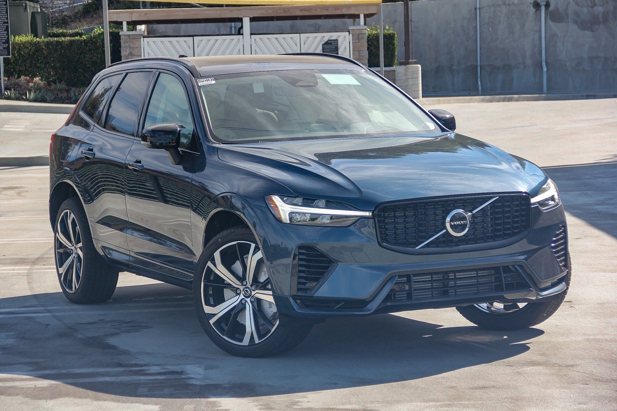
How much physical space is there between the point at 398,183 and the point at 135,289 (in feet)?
11.8

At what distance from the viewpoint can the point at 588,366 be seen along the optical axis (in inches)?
186

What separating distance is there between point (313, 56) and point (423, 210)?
2.59 metres

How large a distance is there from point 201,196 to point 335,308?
1.17 m

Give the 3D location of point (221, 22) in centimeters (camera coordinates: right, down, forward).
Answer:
(-322, -677, 3225)

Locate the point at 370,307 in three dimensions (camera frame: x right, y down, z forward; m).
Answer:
(0.32, 0.53, 4.50)

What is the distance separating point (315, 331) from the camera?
571 centimetres

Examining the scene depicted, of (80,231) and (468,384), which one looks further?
(80,231)

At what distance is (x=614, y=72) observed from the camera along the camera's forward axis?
37656mm

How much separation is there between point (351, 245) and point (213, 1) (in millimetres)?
17258

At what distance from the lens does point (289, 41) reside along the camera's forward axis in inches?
1132

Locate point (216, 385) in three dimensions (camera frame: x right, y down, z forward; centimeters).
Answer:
(-48, 94, 455)

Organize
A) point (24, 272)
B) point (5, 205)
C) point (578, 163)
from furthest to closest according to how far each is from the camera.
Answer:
point (578, 163) → point (5, 205) → point (24, 272)

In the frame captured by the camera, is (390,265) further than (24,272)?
No

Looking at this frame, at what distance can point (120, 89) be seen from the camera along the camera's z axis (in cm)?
665

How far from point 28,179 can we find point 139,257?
1041cm

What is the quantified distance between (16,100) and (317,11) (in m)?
10.1

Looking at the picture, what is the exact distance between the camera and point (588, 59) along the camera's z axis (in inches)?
1487

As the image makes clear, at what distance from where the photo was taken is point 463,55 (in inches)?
1553

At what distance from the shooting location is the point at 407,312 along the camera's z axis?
6301mm

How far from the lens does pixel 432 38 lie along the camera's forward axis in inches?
1564

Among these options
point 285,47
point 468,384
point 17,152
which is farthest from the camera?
point 285,47

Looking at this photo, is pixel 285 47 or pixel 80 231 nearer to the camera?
pixel 80 231
